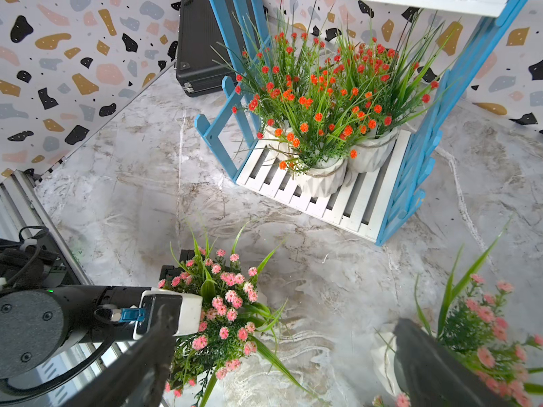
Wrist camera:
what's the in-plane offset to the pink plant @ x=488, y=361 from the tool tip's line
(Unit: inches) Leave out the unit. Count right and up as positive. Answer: (5.9, -3.4)
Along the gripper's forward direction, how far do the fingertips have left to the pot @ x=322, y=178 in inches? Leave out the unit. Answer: 10.5
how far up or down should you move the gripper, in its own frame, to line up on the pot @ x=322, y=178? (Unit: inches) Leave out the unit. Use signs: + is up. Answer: -1.5
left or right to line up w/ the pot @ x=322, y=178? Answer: right
